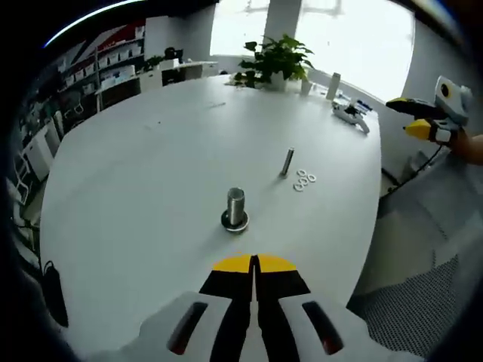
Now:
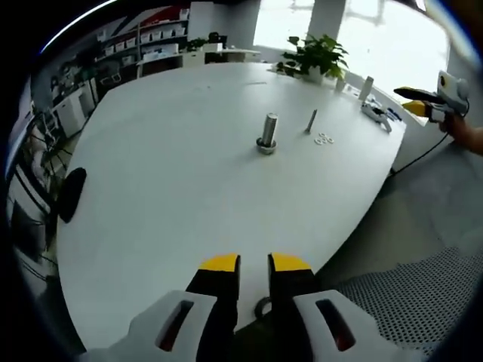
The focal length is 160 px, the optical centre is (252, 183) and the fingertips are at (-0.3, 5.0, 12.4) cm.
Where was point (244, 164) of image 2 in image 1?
[212, 252]
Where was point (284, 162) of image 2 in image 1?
[261, 235]
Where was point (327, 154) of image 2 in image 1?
[311, 201]
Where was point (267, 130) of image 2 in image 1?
[233, 210]
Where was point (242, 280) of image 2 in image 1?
out of view
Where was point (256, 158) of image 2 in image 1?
[226, 242]
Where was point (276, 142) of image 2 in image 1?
[247, 215]
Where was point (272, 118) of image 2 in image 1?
[238, 200]
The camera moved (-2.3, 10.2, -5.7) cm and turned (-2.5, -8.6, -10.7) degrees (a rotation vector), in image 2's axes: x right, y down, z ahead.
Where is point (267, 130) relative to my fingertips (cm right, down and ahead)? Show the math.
In image 1: (233, 210)
Lens distortion: small
Without the rotation = (233, 210) rotated by (2.5, 8.6, 10.7) degrees = (253, 201)
Parallax in y = 201 - 130 = 71 px
Pixels from centre = 201 - 183 = 18 px
Depth = (focal length * move down - pixels from centre * move ahead) / parallax = (160 * 10.2 - 18 * (-5.7)) / 71 = (1632 - (-102.6)) / 71 = 1734.6 / 71 = 24.4 cm
Right of the camera: about 2.4 cm
Down from the camera: about -8.4 cm
Offset = (right, down, depth) - fingertips = (2.4, -8.4, 24.4) - (-0.3, 5.0, 12.4) = (2.7, -13.4, 12.0) cm
Would the fingertips close on that exact spot? no
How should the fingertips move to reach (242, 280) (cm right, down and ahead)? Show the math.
In image 1: out of view, so can't triangulate
Depth by eye: about 14.3 cm
Right of the camera: about -1.0 cm
Down from the camera: about 10.0 cm
Offset = (right, down, depth) - fingertips = (-1.0, 10.0, 14.3) - (-0.3, 5.0, 12.4) = (-0.7, 5.0, 1.9) cm
Would the fingertips close on that exact spot? no
